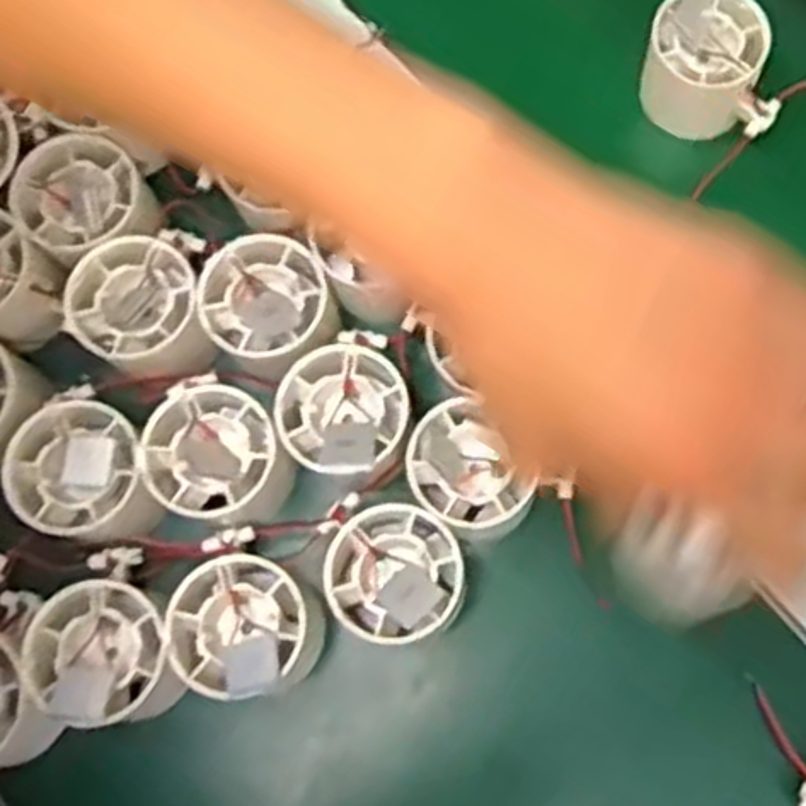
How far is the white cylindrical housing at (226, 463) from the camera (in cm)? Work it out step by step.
Edges: (140, 465), (294, 465)
Actual size ≈ 6.6 cm
Size in the image = 294 − 140 = 154 px
Focal length ≈ 1100 px
Depth = focal length × actual size ÷ size in the image = 1100 × 6.6 ÷ 154 = 47.1 cm
